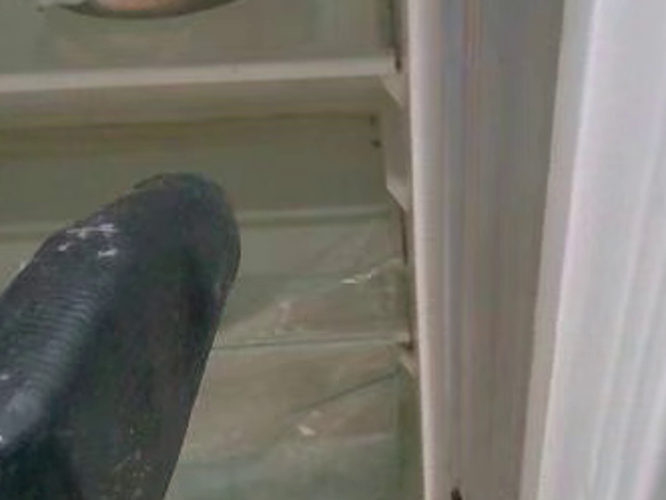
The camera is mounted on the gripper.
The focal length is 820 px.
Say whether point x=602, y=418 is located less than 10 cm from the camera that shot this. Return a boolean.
False
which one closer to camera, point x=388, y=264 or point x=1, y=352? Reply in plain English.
Point x=1, y=352, it seems.
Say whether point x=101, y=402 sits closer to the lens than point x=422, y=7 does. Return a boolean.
True
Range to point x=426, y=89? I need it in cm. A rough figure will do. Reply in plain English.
About 26 cm from the camera.
